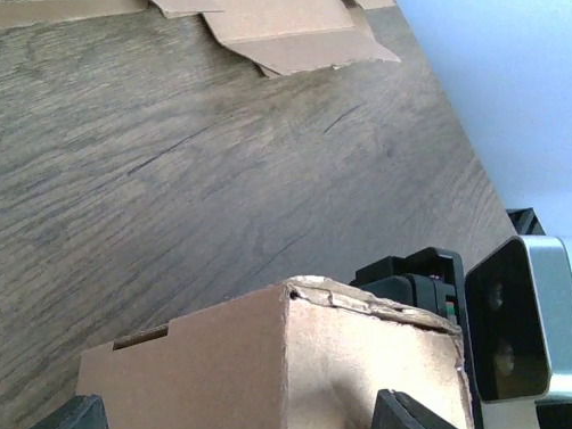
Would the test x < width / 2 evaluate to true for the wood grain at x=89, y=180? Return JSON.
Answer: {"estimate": "yes"}
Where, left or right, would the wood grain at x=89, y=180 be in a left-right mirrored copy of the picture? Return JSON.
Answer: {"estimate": "right"}
